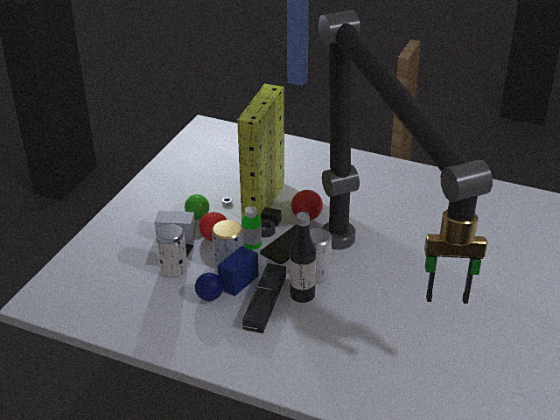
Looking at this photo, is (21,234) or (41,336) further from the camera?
(21,234)

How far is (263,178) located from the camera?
2250 millimetres

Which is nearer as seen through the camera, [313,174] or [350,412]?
[350,412]

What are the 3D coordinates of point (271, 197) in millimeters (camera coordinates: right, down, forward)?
(-22, -34, 2350)

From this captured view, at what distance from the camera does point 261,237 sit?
2.209 meters

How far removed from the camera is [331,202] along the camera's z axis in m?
2.154

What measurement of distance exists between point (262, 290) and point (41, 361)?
1350mm

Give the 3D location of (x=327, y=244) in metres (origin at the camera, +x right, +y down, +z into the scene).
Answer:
(0.111, 0.081, 2.040)

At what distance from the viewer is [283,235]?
2241 mm

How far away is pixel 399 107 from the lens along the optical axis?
1.737 metres

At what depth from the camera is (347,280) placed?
6.924 feet

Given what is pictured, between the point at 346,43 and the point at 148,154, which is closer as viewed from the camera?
the point at 346,43

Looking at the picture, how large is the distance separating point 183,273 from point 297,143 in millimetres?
669

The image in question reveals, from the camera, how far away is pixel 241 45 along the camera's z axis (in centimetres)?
509.7

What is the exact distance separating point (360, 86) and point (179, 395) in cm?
230.2

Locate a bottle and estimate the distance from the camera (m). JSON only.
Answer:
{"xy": [251, 228], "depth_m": 2.170}

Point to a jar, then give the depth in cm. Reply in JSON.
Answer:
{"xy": [171, 250], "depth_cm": 206.8}

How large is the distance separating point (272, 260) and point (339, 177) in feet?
0.884

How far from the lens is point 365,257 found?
2180 mm
